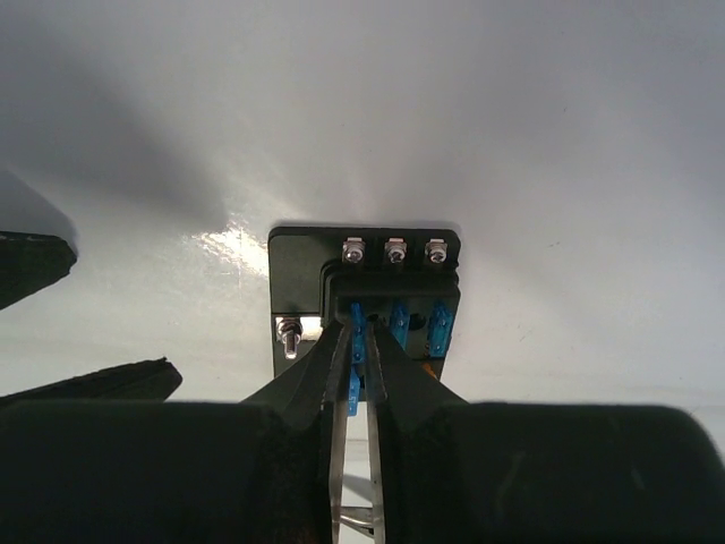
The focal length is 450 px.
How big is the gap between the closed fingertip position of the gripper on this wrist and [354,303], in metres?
0.009

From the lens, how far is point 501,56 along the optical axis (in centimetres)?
12.9

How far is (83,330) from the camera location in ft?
0.560

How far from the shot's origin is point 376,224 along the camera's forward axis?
0.512 feet

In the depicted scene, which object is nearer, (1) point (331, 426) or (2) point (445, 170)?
(1) point (331, 426)

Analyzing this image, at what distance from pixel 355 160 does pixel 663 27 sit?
9.8cm

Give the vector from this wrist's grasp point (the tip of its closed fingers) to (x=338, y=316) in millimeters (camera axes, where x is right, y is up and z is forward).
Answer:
(-4, 4, 2)

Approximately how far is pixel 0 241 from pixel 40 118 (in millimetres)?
38

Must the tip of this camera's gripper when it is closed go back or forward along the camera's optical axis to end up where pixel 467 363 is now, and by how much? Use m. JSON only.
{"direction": "forward", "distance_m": 0.054}

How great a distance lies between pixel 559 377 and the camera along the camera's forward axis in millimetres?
216

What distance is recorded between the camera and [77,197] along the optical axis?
5.50 inches

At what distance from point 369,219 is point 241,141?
0.159 ft

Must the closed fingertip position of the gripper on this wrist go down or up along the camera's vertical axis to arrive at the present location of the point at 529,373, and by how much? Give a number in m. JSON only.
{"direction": "down", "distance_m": 0.029}

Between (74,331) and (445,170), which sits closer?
(445,170)

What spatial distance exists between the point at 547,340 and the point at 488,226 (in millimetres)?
71

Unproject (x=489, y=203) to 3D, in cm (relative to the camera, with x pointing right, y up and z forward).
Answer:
(4.3, 2.5, 15.6)

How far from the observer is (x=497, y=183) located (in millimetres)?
152

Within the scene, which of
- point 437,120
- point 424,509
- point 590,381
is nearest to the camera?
point 424,509

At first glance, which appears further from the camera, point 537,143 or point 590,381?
point 590,381

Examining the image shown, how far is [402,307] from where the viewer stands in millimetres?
151

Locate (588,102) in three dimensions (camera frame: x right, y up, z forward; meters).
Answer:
(0.070, 0.054, 0.139)

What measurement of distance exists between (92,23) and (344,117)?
70 mm

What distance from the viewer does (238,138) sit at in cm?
13.4

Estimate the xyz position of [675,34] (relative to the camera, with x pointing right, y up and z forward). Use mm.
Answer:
(92, 71, 130)

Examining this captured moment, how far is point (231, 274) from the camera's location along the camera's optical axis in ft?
0.531

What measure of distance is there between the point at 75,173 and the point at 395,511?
13.5cm

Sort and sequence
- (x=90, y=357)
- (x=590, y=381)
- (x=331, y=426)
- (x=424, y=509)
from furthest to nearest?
(x=590, y=381) → (x=90, y=357) → (x=331, y=426) → (x=424, y=509)
